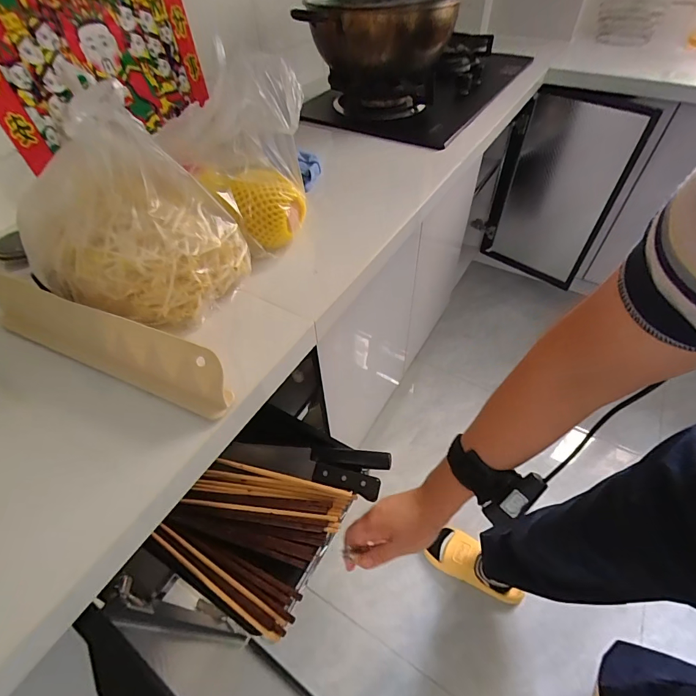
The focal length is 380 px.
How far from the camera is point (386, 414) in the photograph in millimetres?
1320

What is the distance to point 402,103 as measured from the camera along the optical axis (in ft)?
2.912

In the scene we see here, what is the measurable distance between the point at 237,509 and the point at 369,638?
2.038 ft

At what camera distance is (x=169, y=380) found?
0.396 m

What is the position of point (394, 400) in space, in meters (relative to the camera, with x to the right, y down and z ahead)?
(0.169, 0.185, 1.356)

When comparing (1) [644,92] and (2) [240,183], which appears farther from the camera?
(1) [644,92]

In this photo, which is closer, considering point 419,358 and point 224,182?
point 224,182

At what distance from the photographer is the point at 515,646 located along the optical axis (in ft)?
2.927

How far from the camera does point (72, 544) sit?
36.6cm

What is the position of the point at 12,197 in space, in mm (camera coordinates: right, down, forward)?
(-560, -252, 640)

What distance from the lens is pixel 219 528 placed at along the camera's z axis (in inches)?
21.05

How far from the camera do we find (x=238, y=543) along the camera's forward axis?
51.8 cm

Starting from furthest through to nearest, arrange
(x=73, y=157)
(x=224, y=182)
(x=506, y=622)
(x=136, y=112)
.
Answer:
(x=506, y=622) > (x=136, y=112) > (x=224, y=182) > (x=73, y=157)

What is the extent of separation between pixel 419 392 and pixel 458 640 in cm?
71.4

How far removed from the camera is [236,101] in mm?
414

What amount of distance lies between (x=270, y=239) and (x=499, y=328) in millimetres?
1260

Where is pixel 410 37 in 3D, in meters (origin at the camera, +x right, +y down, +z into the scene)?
(0.125, -0.616, 0.732)

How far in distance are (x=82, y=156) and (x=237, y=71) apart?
0.592 ft

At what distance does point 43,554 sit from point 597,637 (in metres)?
1.119

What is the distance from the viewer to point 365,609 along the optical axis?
35.98 inches

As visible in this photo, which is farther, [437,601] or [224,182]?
[437,601]

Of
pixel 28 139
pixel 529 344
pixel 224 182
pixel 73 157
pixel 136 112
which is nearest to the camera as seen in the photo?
pixel 73 157

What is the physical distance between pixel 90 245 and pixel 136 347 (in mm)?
125
